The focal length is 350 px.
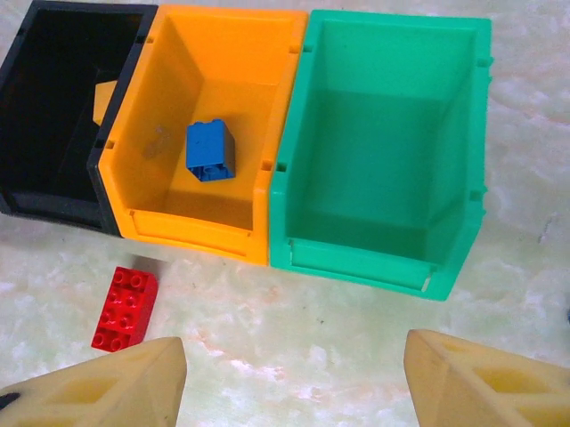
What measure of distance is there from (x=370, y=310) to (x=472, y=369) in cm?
19.6

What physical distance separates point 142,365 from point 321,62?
246mm

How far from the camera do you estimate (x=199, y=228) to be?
0.817 feet

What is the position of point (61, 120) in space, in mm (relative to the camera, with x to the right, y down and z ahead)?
(-216, -90, 328)

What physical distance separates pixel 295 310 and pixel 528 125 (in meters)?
0.24

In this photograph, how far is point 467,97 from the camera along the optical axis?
0.22 meters

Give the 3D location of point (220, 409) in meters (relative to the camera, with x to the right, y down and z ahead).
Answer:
(-0.050, 0.145, 0.255)

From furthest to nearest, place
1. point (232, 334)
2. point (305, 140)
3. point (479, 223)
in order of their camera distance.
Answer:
point (232, 334)
point (305, 140)
point (479, 223)

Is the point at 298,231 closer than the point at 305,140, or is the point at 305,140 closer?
the point at 305,140

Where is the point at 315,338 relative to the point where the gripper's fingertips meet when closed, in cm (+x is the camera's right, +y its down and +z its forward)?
(1.9, 5.7, 16.6)

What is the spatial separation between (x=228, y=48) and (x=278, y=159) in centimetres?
13.3

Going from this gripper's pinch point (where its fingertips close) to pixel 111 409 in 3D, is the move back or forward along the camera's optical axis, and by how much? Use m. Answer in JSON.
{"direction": "back", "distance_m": 0.034}

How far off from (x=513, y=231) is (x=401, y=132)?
11.5cm

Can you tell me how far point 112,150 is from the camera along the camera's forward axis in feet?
0.77

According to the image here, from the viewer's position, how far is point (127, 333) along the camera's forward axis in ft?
0.86

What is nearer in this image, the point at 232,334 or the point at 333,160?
the point at 232,334

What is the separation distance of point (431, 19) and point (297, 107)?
109 mm

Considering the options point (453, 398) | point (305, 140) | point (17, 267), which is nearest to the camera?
point (453, 398)

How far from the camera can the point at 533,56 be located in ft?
0.96

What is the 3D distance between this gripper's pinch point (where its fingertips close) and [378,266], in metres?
0.14

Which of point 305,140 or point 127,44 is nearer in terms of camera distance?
point 305,140

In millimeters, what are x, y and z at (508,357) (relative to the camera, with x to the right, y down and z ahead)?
(46, 30, 72)

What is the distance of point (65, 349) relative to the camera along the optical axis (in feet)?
0.94

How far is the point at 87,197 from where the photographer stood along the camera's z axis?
32.1cm

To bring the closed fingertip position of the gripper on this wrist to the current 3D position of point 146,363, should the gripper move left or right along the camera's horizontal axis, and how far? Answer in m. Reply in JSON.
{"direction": "left", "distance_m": 0.032}

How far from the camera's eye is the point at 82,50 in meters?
0.33

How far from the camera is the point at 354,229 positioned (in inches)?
10.78
